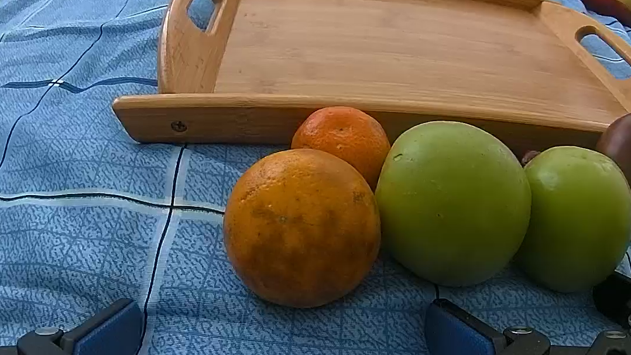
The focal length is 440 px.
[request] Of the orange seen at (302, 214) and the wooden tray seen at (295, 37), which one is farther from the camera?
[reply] The more distant is the wooden tray.
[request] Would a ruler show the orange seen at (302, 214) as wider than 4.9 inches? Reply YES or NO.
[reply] NO
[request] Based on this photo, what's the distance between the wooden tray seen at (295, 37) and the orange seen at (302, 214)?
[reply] Somewhere around 8 inches.
